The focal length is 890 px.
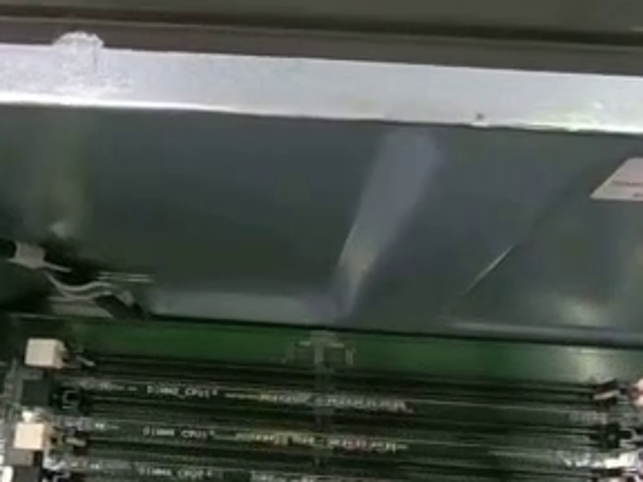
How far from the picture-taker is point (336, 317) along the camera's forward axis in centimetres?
23.0

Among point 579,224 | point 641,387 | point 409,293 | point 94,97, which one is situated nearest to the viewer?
point 94,97

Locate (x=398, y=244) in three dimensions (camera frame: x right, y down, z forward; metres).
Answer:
(0.014, 0.001, 0.170)

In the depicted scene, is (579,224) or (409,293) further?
(409,293)

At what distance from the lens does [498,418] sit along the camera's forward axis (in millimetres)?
233

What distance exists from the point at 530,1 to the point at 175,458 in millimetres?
163

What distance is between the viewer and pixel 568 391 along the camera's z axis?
235 millimetres

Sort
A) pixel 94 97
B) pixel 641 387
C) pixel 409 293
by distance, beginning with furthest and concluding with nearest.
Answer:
pixel 641 387 → pixel 409 293 → pixel 94 97

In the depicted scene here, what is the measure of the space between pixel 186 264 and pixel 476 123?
0.384 feet

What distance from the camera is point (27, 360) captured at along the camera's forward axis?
212 millimetres

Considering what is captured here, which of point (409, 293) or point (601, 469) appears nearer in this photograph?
point (409, 293)

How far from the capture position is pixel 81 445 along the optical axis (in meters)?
0.22

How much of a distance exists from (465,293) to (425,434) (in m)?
0.05

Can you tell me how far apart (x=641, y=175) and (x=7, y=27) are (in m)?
0.09

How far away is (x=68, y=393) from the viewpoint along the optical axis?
215 mm

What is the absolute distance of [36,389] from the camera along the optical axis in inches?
8.22

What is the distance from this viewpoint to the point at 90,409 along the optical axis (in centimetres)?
22.2

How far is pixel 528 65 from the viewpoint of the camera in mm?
94

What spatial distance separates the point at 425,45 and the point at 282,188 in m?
0.06

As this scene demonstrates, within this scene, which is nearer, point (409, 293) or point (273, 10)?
point (273, 10)

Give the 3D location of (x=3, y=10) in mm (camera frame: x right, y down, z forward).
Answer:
(-34, -25, 91)

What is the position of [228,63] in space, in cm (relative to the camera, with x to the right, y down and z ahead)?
(-1.0, -1.9, 9.2)

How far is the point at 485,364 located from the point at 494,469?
0.03 metres
